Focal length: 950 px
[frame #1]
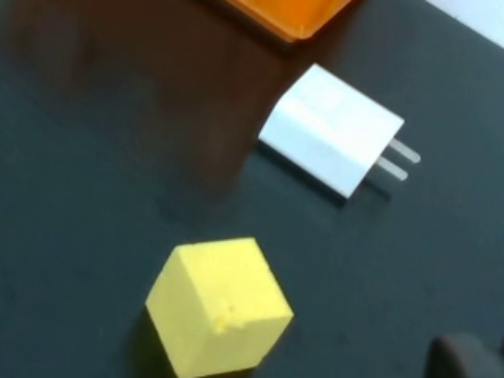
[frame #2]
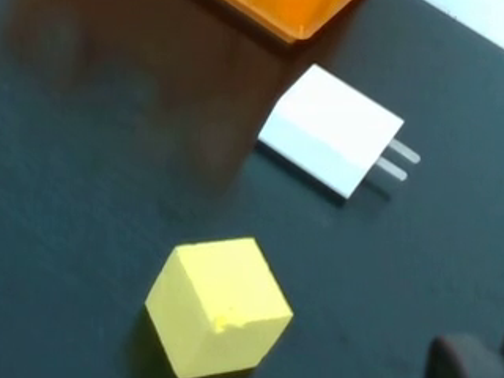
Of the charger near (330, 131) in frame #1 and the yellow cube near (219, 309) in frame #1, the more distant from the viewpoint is the charger.
